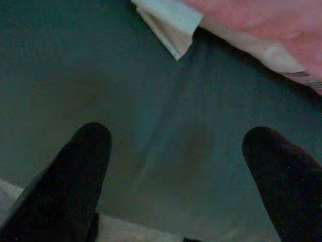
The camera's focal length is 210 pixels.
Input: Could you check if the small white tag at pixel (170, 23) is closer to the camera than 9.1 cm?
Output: No.
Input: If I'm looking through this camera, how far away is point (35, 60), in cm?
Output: The depth is 12.9 cm.
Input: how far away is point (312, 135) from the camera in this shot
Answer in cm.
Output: Depth: 17.3 cm.
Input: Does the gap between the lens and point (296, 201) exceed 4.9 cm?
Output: Yes.
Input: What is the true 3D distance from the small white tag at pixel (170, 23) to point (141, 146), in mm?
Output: ~82 mm
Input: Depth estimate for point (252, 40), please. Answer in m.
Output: Roughly 0.141 m from the viewpoint.
